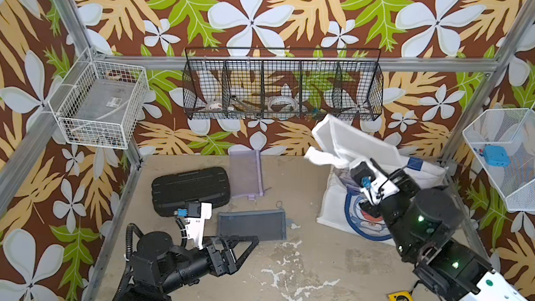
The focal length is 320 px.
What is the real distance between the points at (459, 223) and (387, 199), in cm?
13.5
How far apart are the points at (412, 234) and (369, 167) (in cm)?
12.5
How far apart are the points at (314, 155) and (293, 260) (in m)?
0.49
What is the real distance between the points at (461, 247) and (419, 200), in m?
0.12
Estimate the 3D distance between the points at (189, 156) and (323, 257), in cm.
65.2
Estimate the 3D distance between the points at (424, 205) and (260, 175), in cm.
76.5
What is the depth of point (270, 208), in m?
1.09
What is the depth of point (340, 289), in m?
0.91
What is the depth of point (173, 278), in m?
0.57
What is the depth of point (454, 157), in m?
1.23
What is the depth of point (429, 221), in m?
0.46
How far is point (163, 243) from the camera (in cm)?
53.0
